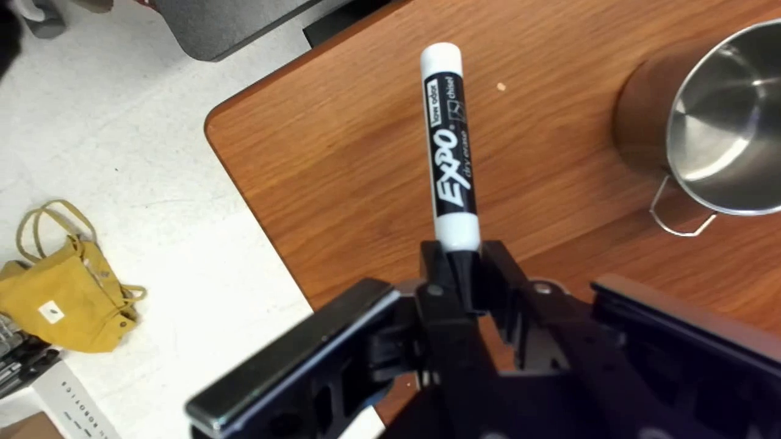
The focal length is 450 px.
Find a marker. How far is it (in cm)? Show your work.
Pixel: (456, 226)
Edges: (428, 150), (469, 145)
Size in pixels = √((469 − 428)² + (150 − 145)²) = 41 px
Physical size ≈ 1.6 cm
Depth = focal length × physical size ÷ size in pixels = 450 × 1.6 ÷ 41 = 17.6 cm
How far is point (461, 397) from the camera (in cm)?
7.8
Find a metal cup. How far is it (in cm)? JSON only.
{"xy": [698, 108], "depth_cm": 28.0}
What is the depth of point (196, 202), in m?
1.114
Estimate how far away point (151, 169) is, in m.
1.099
